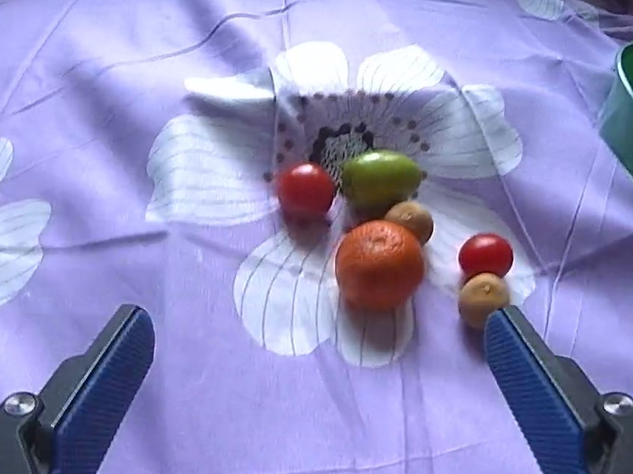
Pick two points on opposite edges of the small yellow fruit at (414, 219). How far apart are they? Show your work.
True size ≈ 2.5 cm
Opposite edges: (394, 205), (432, 231)
Size in pixels = √((432 - 394)² + (231 - 205)²) = 46 px
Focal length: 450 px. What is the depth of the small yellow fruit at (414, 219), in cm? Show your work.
Depth = focal length · true size / size in pixels = 450 · 2.5 / 46 = 24.5 cm
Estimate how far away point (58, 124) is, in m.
0.281
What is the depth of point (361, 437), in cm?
15.7
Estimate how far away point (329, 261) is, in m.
0.233
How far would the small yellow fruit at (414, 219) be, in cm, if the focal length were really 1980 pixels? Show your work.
Depth = focal length · true size / size in pixels = 1980 · 2.5 / 46 = 107.6 cm
